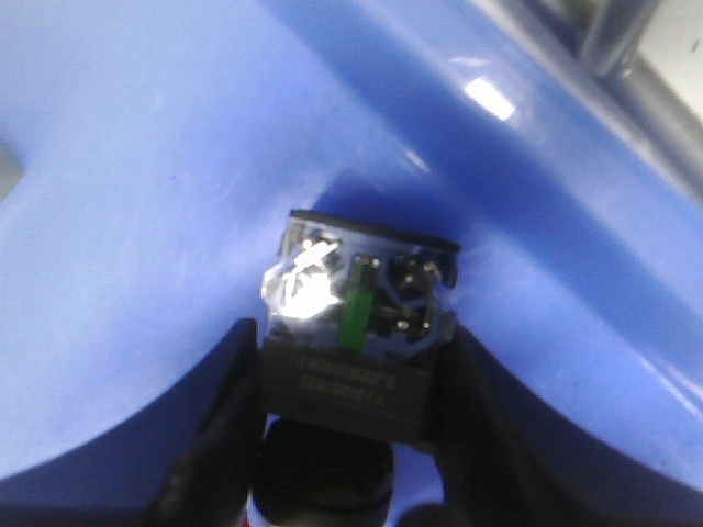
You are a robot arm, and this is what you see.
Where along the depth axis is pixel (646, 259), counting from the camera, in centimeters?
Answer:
Roughly 10.6 centimetres.
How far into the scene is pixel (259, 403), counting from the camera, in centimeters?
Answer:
Roughly 10.8 centimetres.
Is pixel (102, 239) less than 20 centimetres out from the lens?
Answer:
Yes.
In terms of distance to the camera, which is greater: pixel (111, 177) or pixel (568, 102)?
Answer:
Pixel (111, 177).
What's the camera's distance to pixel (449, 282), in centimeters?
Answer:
Roughly 11.1 centimetres.
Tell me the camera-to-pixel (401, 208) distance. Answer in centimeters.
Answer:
Roughly 12.8 centimetres.
